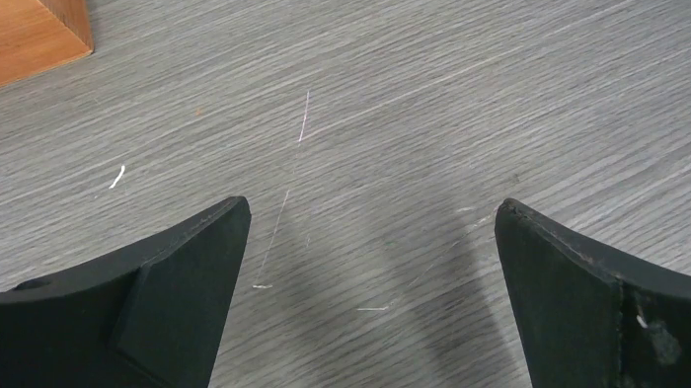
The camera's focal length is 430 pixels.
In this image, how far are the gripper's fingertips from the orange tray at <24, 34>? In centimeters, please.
Looks like 19.2 centimeters.
